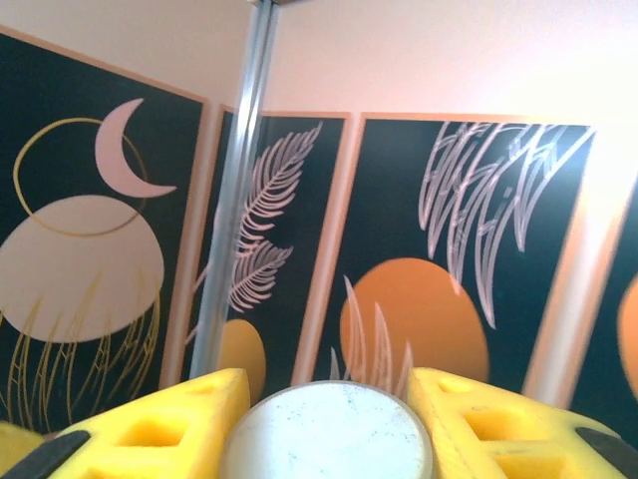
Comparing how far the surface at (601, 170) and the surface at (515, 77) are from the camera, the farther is the surface at (515, 77).
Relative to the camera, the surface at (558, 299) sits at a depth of 0.424 m.
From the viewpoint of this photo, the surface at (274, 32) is 0.762 m away.
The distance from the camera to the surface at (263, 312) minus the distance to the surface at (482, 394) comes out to 0.679 m.
